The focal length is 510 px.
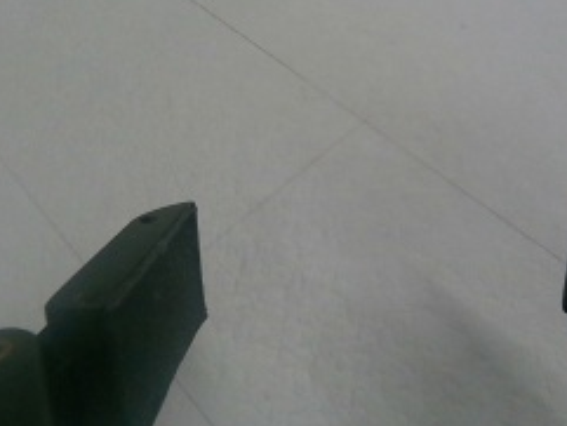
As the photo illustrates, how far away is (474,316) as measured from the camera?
12.8 centimetres

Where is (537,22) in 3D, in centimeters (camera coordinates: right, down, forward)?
(9.6, -7.2, 18.2)

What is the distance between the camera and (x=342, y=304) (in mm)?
134

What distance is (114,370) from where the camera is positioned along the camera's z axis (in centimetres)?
6.9

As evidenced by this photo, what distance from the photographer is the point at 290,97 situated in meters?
0.175

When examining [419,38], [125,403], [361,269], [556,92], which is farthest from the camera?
[419,38]

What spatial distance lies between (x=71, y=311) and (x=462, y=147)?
12.6 cm

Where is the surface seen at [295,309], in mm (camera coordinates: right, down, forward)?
(3, 25, 135)

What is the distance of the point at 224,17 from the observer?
0.201 metres

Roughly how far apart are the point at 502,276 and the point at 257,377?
0.227 ft

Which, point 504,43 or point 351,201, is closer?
point 351,201

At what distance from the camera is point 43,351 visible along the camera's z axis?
68mm

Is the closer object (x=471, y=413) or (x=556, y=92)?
(x=471, y=413)

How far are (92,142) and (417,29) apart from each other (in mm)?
122

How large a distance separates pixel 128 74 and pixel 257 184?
0.071 metres

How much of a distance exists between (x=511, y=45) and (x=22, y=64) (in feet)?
0.593

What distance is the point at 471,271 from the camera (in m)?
0.134

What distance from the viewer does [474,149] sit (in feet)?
0.509

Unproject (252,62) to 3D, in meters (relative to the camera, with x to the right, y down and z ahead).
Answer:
(-0.011, -0.055, 0.186)

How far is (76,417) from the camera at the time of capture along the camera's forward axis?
0.071 m

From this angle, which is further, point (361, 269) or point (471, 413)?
point (361, 269)

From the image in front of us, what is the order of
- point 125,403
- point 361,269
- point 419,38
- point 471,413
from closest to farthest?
point 125,403, point 471,413, point 361,269, point 419,38

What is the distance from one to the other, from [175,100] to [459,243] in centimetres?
10.7
